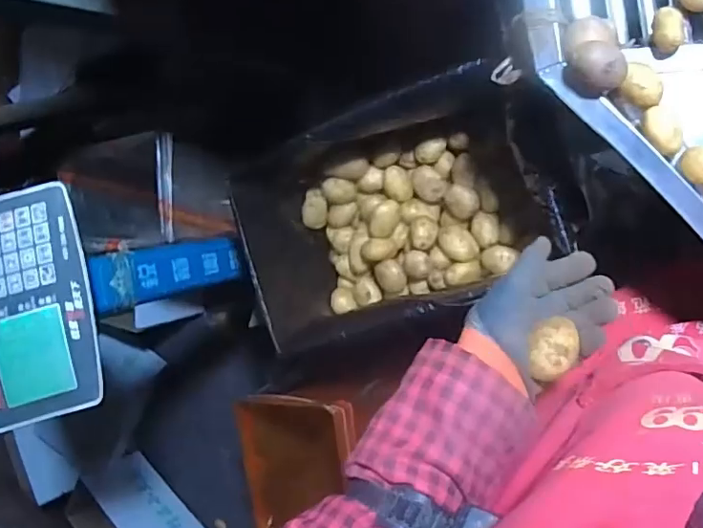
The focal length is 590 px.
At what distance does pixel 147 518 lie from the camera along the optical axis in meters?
1.82

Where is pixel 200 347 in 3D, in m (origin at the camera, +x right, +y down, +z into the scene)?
(-0.485, 0.246, 1.812)

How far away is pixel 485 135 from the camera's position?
31.88 inches

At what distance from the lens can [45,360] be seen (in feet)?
1.83

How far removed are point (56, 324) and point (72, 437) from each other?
4.533ft

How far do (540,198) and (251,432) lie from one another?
598mm

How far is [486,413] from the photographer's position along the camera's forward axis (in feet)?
1.34

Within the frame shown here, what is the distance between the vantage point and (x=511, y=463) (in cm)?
41.8

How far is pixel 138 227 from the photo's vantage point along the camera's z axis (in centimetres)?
127.1

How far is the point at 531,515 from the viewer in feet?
0.91

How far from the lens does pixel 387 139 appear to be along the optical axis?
2.683 ft

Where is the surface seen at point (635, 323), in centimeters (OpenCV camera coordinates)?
(30.6, 6.1, 58.1)

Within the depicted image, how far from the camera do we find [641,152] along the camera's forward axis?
45.1cm

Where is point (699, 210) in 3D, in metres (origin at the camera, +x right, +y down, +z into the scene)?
(0.290, -0.054, 0.437)
